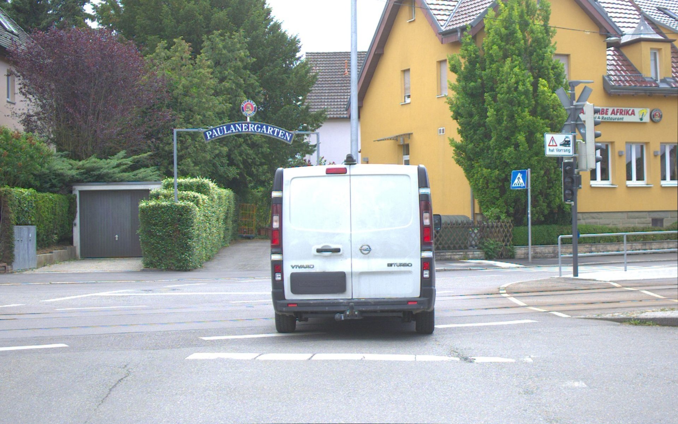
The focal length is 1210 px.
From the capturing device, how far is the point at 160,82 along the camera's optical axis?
143ft

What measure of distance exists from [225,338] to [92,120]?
28469 millimetres

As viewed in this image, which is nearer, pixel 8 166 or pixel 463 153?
pixel 8 166

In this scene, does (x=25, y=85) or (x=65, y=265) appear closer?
(x=65, y=265)

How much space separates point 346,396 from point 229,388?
103 centimetres

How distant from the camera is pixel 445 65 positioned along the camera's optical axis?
146 feet

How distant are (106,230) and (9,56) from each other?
29.8 ft

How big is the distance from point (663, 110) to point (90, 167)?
20.9 metres

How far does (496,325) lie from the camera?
15255 millimetres

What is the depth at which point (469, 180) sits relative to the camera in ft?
141

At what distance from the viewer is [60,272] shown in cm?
3332

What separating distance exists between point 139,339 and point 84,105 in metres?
29.8

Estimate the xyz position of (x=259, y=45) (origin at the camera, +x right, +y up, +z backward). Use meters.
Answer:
(-3.30, 6.90, -51.82)

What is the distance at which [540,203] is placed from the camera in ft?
125

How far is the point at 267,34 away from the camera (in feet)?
170

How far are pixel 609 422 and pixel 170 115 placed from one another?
36.7 meters

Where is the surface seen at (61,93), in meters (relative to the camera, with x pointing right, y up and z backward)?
(-9.57, 3.96, -42.11)

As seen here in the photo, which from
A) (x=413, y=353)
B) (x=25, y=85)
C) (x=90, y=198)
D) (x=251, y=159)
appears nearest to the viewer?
(x=413, y=353)

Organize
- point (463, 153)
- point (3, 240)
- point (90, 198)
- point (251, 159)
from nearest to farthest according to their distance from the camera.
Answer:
point (3, 240)
point (90, 198)
point (463, 153)
point (251, 159)

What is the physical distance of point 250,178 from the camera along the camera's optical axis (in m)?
51.6

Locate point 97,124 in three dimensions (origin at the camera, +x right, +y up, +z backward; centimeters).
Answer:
(-809, 278, -4084)

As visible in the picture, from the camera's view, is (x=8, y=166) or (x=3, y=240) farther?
(x=8, y=166)

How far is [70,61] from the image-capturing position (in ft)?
140
